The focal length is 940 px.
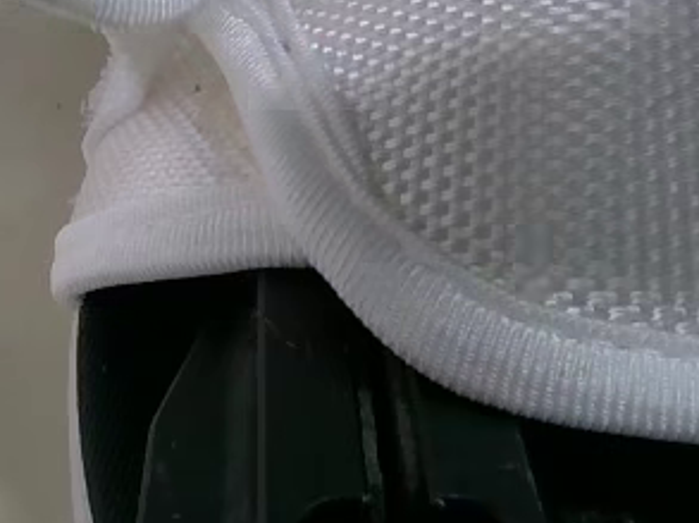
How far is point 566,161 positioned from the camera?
68 millimetres

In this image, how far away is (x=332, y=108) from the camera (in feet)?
0.235

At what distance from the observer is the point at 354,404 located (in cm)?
6.3

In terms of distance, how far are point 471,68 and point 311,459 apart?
0.031 m

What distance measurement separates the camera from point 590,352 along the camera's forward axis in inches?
2.50

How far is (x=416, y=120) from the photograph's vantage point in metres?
0.070

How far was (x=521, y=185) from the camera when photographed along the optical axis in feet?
0.221

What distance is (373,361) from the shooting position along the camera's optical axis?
67mm

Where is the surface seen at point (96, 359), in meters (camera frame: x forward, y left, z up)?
(0.087, 0.023, -0.009)

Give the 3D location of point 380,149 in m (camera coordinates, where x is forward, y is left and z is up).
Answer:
(0.070, -0.002, 0.008)

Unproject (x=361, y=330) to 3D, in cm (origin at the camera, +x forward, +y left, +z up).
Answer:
(6.8, -0.1, -0.5)

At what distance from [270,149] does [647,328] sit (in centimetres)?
2.9

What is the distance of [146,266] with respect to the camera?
7.7 centimetres

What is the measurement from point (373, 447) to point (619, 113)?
2.9cm

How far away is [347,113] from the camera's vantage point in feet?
0.235

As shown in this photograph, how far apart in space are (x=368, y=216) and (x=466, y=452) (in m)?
0.017
